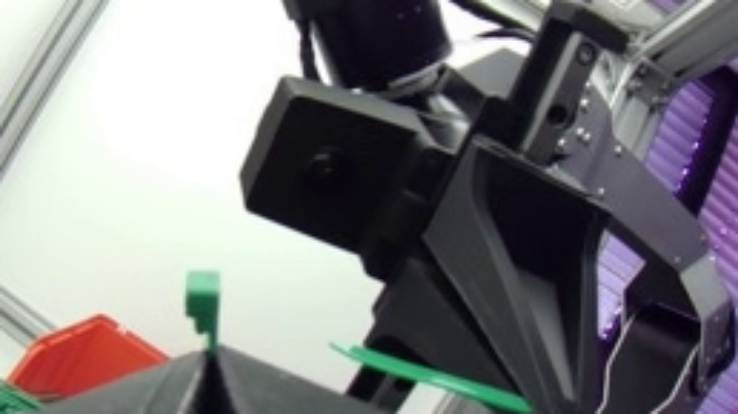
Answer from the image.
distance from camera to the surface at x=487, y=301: 0.150 metres
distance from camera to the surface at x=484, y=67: 0.267 metres
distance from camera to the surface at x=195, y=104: 0.833 metres
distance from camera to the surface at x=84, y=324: 0.640 metres
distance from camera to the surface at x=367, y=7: 0.250 metres
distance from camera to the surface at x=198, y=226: 0.825 metres
